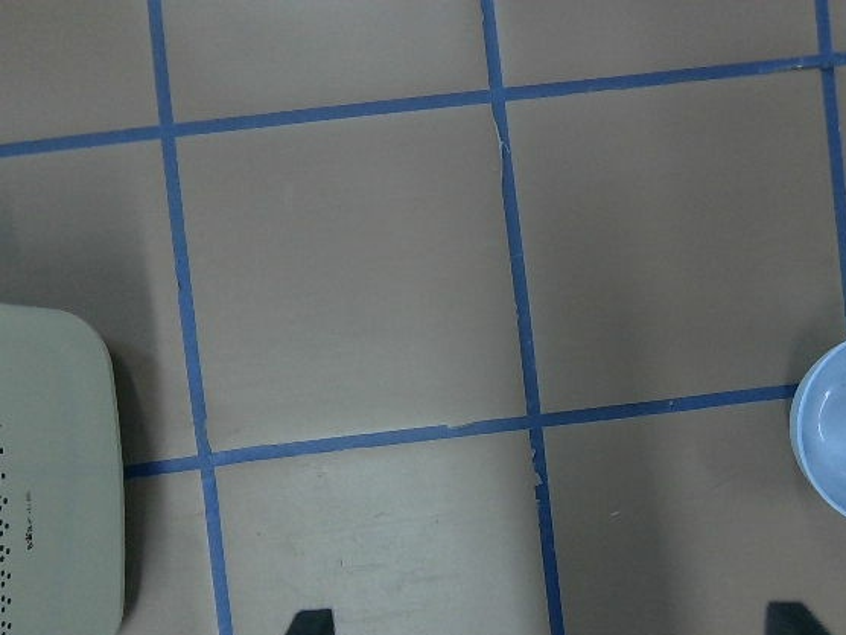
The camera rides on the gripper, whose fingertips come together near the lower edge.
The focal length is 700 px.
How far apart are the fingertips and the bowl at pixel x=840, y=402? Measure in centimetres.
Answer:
43.5
